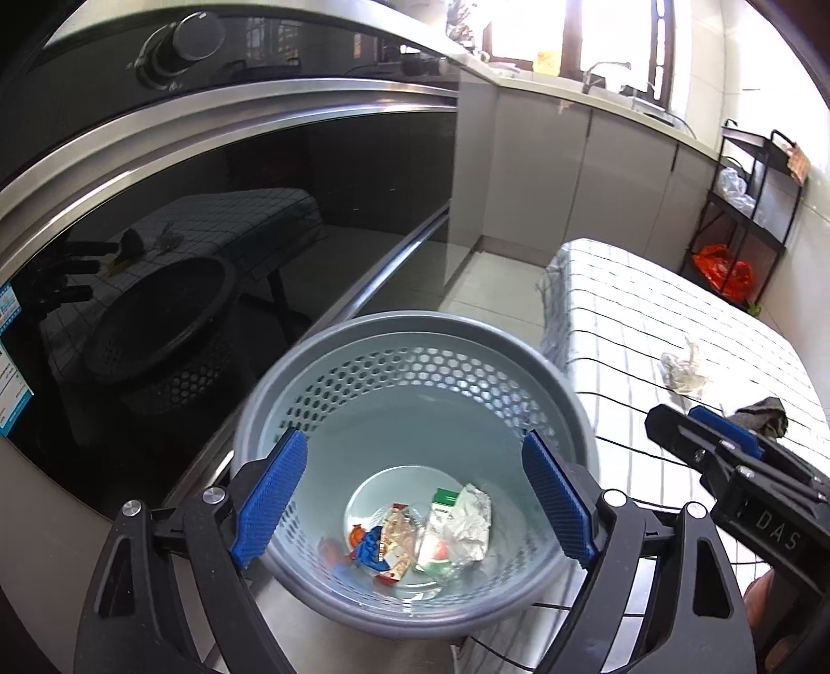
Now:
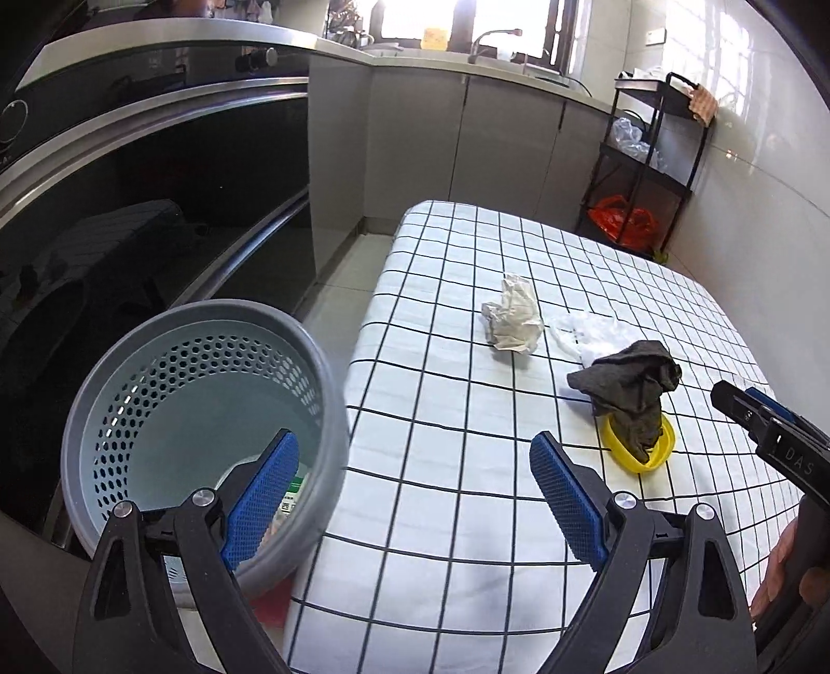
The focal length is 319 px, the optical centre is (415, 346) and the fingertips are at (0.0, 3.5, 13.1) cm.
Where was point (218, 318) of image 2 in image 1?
[437, 332]
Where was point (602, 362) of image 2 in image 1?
[743, 411]
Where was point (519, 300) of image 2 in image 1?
[697, 355]
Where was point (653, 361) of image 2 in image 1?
[775, 414]
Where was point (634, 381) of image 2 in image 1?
[761, 428]
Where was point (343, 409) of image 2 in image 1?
[592, 436]
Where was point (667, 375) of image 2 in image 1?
[780, 425]
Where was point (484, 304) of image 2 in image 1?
[664, 353]
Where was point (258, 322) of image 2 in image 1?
[487, 343]
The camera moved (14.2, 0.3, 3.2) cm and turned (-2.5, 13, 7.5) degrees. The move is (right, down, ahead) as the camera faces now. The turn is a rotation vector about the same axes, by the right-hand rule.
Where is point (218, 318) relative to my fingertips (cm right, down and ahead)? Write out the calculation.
Match in image 1: (437, 332)
Lens distortion: too large to triangulate
Depth ≈ 26.6 cm
Right of the camera ≈ -19.2 cm
Down from the camera ≈ -2.8 cm
From the fingertips = (right, down, depth) - fingertips = (-19.2, -2.8, 26.6) - (0.0, 3.5, 13.1) = (-19.2, -6.3, 13.5) cm
Would the fingertips close on that exact spot? no
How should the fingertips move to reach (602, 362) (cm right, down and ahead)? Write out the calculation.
Match in image 1: (743, 411)
Lens distortion: too large to triangulate
Depth ≈ 23.7 cm
Right of the camera ≈ 15.9 cm
Down from the camera ≈ 1.3 cm
From the fingertips = (right, down, depth) - fingertips = (15.9, 1.3, 23.7) - (0.0, 3.5, 13.1) = (15.9, -2.2, 10.6) cm
Would the fingertips close on that exact spot? no
